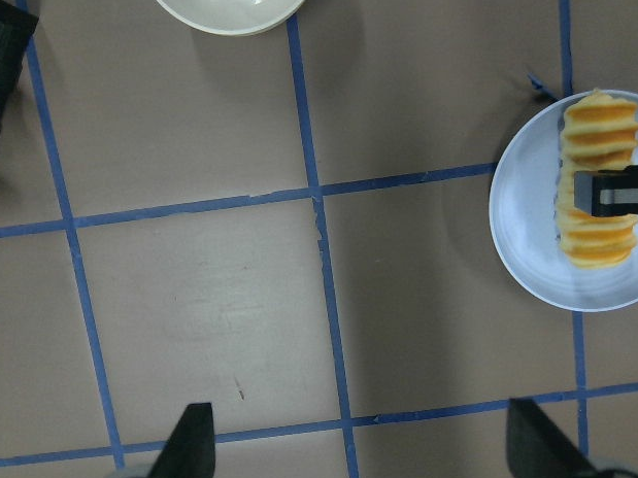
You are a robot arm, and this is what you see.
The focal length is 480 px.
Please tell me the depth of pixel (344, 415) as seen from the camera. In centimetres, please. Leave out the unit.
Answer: 49.0
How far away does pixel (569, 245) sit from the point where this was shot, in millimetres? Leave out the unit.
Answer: 434
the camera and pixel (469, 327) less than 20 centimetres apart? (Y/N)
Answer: N
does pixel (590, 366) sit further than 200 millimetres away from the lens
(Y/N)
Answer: Y
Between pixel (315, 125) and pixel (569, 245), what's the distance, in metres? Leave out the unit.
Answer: 0.256
